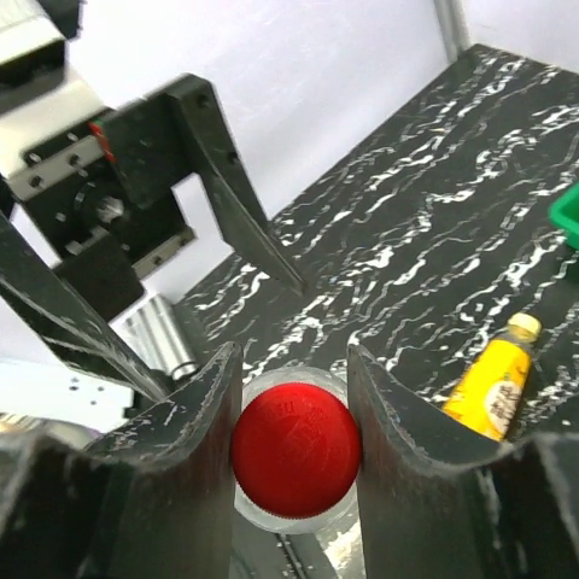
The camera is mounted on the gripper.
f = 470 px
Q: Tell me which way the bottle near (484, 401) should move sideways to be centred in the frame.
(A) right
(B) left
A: B
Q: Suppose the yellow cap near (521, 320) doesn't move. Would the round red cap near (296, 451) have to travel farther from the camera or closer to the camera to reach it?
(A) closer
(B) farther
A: B
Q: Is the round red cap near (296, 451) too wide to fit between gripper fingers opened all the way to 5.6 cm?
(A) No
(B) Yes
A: A
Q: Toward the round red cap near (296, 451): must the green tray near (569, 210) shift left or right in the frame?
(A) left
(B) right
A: A
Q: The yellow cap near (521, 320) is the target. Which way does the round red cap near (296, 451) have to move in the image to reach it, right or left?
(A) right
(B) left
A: A
